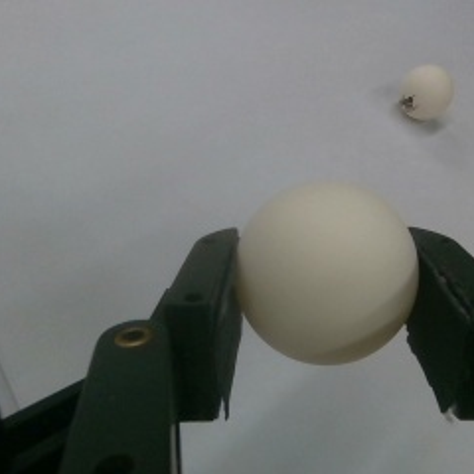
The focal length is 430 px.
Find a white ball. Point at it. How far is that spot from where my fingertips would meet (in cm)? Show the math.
Where the fingertips would meet: pixel (319, 261), depth ≈ 11.2 cm
White ball: pixel (328, 271), depth ≈ 7.0 cm
Ahead = object depth − fingertip depth = 7.0 − 11.2 = -4.2 cm
Right of the fingertips ≈ -0.3 cm
Down from the fingertips ≈ -0.1 cm
Distance = √(ahead² + right² + down²) = √((-4.2)² + (-0.3)² + (-0.1)²) = 4.2 cm
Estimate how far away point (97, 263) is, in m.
0.203
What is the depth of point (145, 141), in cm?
25.5
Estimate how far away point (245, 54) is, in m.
0.331
